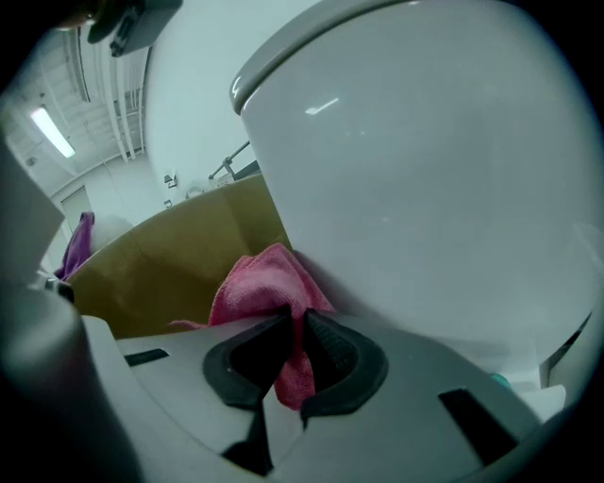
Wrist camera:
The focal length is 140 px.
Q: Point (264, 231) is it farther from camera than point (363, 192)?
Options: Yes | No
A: Yes
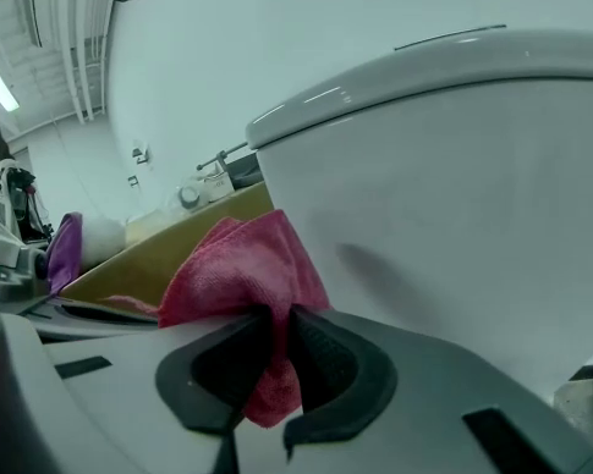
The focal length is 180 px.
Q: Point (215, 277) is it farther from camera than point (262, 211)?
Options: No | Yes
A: No
